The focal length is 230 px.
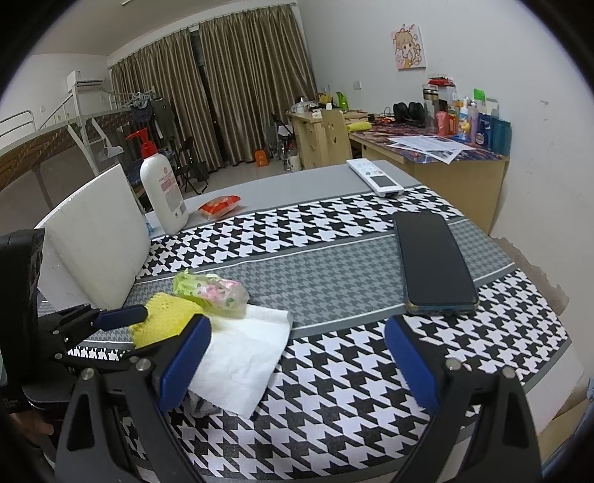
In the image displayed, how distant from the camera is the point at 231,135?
325.3 cm

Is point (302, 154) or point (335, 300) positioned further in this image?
point (302, 154)

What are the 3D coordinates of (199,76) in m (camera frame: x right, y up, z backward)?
(-1.554, 2.819, -2.563)

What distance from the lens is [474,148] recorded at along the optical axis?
0.579 meters

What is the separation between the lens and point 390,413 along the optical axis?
11.8cm

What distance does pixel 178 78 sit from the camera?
2.459 m

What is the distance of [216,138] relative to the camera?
10.864 feet

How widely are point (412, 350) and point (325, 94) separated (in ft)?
10.162

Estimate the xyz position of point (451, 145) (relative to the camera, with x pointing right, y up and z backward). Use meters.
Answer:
(0.550, 0.386, -0.609)

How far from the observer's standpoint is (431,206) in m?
0.311

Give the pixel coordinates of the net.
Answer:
(163, 316)

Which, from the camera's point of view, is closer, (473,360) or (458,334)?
(473,360)

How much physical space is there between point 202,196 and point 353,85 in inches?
83.73

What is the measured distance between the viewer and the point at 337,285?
22.2cm

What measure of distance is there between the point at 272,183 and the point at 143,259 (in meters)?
0.300

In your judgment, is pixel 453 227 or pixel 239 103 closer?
pixel 453 227

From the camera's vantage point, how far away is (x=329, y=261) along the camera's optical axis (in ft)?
0.827

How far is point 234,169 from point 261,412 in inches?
144.81
